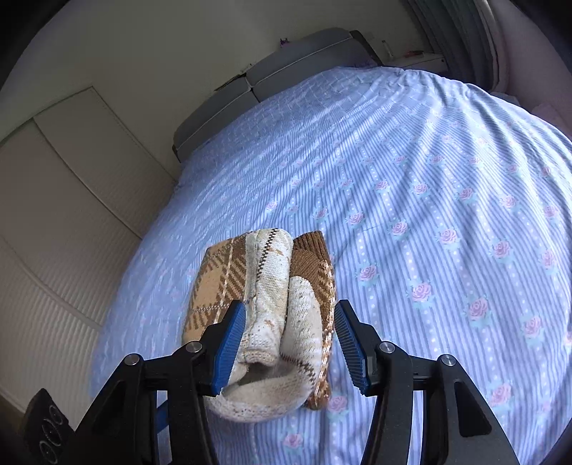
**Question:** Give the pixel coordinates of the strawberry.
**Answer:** strawberry not found

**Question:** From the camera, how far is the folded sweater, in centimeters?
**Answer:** 18.8

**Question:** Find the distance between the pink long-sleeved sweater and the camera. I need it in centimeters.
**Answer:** not found

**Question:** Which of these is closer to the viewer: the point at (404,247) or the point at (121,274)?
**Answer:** point at (404,247)

